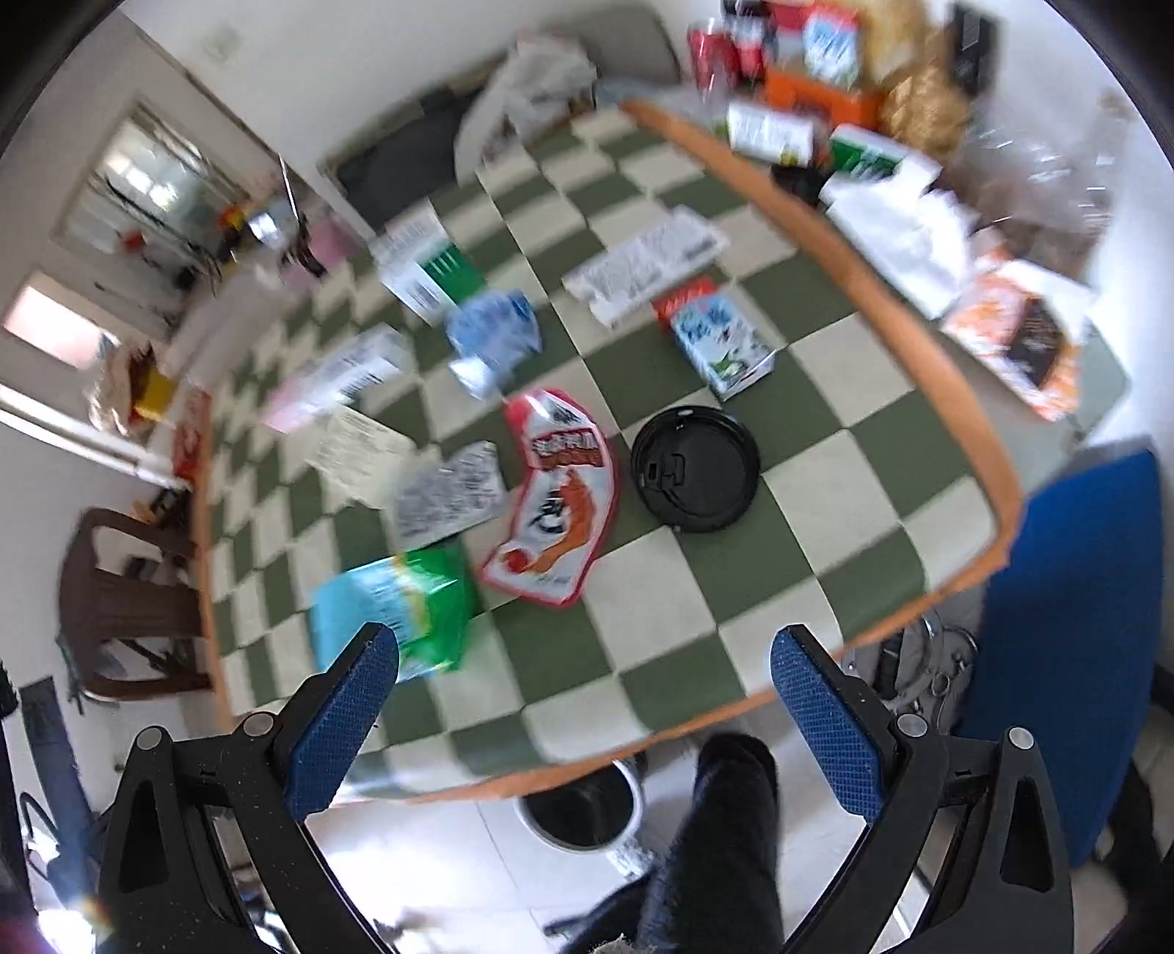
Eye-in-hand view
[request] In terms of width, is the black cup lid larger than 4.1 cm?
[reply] Yes
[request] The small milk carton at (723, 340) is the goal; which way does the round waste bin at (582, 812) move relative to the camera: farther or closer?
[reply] closer
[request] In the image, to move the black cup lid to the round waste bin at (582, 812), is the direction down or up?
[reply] down
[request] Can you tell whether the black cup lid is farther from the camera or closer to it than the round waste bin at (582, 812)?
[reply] closer
